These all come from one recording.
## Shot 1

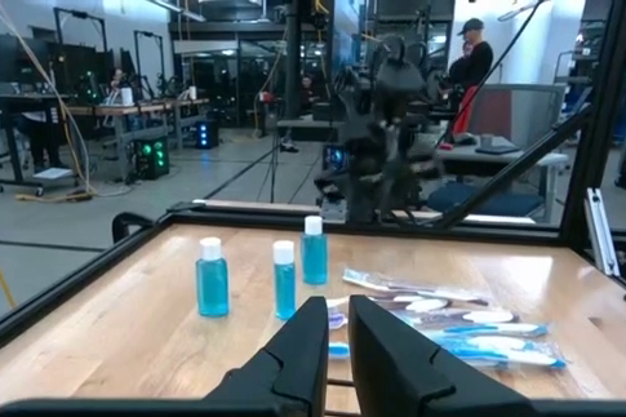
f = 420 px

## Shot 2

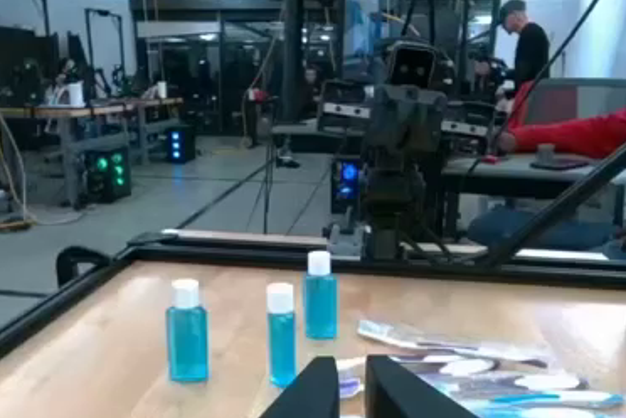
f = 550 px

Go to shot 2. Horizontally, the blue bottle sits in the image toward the left.
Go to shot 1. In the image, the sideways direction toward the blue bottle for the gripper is left.
